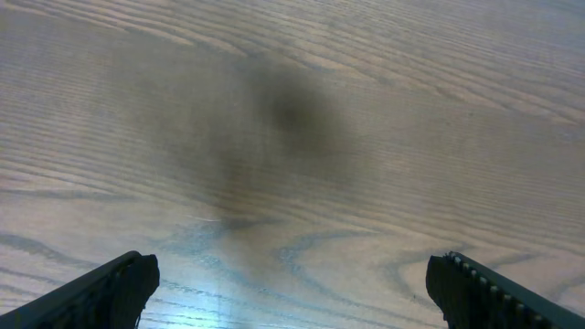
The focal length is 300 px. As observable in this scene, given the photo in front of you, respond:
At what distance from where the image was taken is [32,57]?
30.6 cm

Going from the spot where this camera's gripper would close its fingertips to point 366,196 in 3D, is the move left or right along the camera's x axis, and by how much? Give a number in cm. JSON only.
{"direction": "right", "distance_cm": 8.0}

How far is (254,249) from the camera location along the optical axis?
11.49 inches

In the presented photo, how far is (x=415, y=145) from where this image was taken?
13.75 inches

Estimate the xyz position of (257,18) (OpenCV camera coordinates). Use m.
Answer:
(-0.046, -0.178, 0.360)

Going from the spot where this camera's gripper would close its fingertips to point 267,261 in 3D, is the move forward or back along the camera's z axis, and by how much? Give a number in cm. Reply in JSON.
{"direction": "forward", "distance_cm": 19.6}

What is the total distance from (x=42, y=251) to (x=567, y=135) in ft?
2.005

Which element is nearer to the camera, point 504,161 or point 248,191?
point 248,191

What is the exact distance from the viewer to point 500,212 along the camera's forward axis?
1.128 feet

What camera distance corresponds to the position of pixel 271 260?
0.292m

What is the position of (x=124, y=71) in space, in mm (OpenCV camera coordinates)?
(-183, -101, 317)

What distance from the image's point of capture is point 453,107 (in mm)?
372

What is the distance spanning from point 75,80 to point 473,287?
1.242 feet

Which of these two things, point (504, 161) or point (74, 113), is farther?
point (504, 161)

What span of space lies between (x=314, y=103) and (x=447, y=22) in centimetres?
23.5

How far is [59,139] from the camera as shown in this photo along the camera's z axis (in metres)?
0.289

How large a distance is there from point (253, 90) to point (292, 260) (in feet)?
0.622

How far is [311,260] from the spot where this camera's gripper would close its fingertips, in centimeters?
21.2

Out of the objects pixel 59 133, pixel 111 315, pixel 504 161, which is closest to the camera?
pixel 111 315

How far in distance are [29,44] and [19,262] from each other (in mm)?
222

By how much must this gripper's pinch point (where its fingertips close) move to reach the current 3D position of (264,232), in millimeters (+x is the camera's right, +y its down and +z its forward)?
(-29, 34, 202)

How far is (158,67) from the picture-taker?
0.325m

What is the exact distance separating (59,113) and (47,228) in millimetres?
113

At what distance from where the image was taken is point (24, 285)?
25.5cm

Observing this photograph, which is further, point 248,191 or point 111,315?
point 248,191

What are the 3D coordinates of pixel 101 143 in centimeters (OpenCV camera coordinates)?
(-19.3, -2.1, 29.4)

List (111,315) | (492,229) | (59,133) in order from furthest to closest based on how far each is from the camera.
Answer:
(492,229), (59,133), (111,315)
